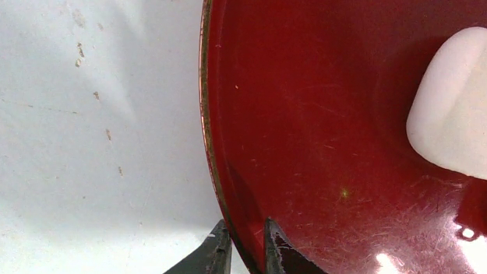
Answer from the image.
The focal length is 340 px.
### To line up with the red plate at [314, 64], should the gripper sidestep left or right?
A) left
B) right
B

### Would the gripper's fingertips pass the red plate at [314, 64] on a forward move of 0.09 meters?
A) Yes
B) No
A

